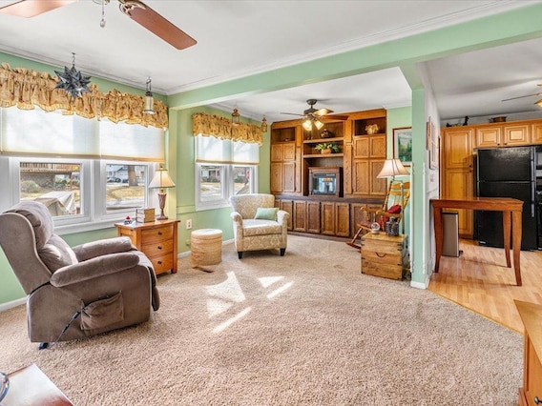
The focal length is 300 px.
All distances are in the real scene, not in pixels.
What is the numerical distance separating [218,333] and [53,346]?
1.18 m

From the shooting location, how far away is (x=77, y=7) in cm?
221

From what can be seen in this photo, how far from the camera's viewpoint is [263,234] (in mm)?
4506

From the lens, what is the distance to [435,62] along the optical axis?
3140 millimetres

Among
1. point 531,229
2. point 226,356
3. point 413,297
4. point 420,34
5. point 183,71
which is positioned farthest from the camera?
point 531,229

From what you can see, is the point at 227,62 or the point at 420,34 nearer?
the point at 420,34

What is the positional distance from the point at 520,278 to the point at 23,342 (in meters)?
4.76

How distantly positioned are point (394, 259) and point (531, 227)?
306cm

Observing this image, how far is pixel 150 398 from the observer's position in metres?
1.64

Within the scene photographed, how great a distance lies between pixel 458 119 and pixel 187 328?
626 centimetres

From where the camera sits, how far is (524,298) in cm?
293

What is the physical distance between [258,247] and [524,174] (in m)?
4.47

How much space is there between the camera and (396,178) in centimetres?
517

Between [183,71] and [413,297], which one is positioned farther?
[183,71]

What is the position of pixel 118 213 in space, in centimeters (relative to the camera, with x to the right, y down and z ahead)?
(-194, 14, 384)

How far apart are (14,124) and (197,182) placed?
7.71 ft

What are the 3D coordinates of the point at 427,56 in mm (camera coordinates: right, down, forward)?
(1309, -1221, 2472)

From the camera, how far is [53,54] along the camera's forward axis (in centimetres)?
305

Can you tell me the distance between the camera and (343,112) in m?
5.71

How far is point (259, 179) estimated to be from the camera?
633 cm

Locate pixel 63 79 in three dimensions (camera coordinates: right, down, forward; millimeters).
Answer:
(-1908, -1136, 2769)

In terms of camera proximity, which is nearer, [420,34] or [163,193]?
[420,34]

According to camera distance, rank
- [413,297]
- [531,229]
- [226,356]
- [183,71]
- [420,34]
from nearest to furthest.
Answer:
[226,356] < [420,34] < [413,297] < [183,71] < [531,229]
